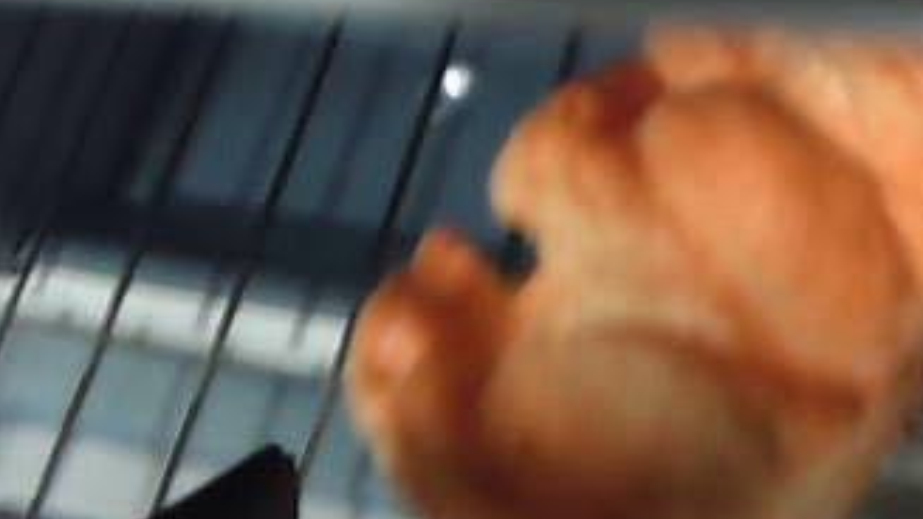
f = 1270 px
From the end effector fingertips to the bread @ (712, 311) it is 18 millimeters.
